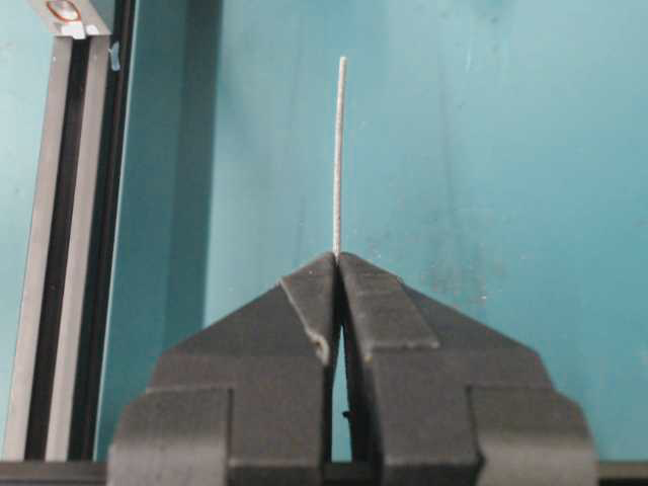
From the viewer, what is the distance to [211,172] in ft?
0.81

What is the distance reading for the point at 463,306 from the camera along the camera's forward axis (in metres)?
0.23

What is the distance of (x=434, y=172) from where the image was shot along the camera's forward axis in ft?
0.79

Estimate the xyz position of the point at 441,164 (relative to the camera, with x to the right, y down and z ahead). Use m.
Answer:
(0.045, -0.032, 0.242)

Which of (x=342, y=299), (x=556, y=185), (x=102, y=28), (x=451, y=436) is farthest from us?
(x=556, y=185)

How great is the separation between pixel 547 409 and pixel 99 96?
18.0 cm

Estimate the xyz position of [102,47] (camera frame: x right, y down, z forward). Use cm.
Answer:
(-7.2, -6.8, 21.7)

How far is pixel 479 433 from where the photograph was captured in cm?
7.8

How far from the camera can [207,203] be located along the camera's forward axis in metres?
0.24

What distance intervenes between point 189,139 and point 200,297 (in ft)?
0.20

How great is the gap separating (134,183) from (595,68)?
17.8 cm

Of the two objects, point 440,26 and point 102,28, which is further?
point 440,26

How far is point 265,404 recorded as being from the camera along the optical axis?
0.267 ft

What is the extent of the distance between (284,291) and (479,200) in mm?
133

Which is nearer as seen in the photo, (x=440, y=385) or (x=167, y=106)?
(x=440, y=385)

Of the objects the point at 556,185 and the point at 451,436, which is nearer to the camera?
the point at 451,436

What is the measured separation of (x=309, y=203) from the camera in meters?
0.24

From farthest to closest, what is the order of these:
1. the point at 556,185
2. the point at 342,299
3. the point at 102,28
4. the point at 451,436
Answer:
the point at 556,185 > the point at 102,28 > the point at 342,299 > the point at 451,436

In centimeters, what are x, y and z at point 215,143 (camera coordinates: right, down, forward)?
(-4.0, -4.1, 24.8)

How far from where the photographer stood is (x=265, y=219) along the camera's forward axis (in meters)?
0.24

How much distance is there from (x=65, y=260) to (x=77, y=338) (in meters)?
0.03

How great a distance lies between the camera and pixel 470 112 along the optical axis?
0.806 feet

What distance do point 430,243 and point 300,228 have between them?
0.155 ft
